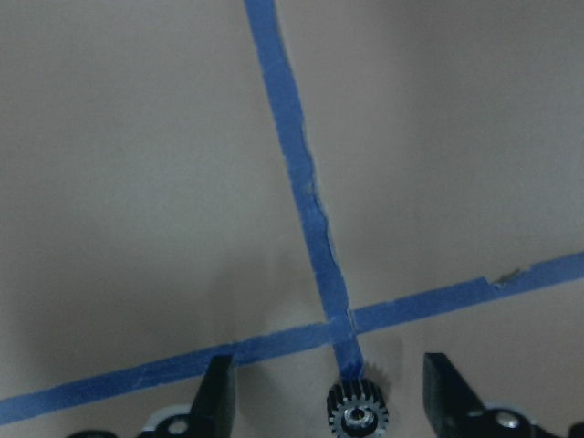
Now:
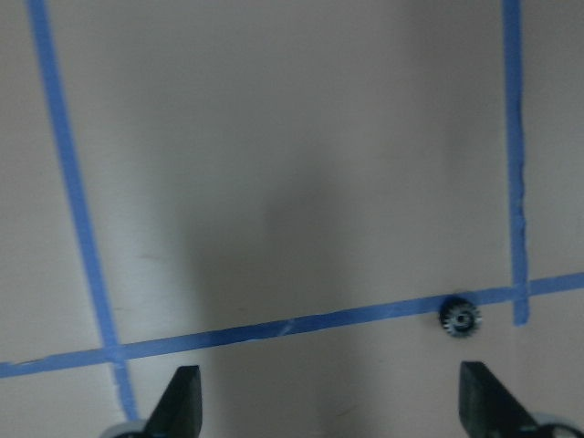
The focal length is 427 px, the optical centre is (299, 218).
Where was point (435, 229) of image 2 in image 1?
[192, 244]
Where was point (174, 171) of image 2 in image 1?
out of view
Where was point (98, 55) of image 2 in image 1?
out of view
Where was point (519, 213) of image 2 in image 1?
[323, 206]
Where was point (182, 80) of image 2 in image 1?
out of view
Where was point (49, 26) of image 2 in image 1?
out of view
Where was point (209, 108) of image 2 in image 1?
out of view
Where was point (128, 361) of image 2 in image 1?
out of view
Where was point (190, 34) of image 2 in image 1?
out of view
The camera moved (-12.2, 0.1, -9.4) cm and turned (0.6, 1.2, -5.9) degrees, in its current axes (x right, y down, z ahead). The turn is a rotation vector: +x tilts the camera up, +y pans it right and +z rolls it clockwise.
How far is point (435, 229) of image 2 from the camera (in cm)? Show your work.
Match in image 1: (192, 244)
Lens distortion: small
With the camera's turn undone = (192, 244) rotated by (-0.6, -1.2, 5.9) degrees = (180, 237)
Disparity in x = 180 - 435 = -255 px
Pixels from centre = 180 - 299 = -119 px
Depth = (focal length · move right - pixels from centre · move ahead) / disparity = (427 · (-12.2) - (-119) · (-9.4)) / (-255) = (-5209.4 - 1118.6) / (-255) = -6328 / (-255) = 24.8 cm
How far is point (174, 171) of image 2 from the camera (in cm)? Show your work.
Match in image 1: out of view, so can't triangulate
Estimated depth ≈ 23.7 cm
